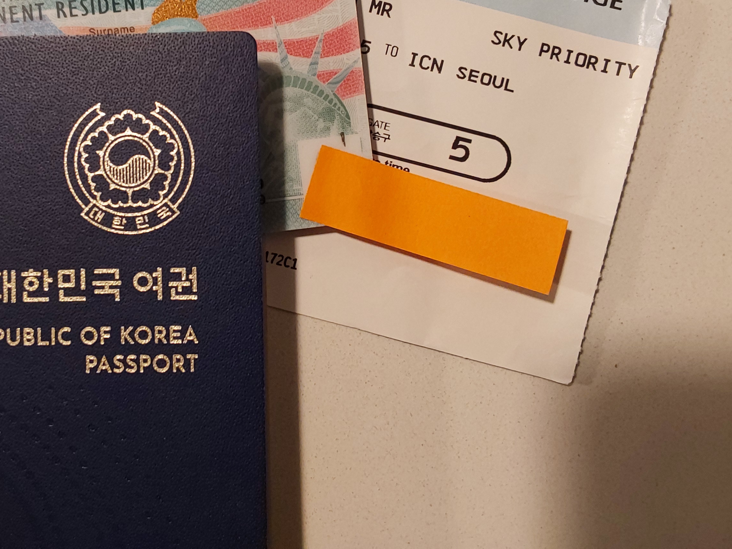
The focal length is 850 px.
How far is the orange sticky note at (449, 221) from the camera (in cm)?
16.8
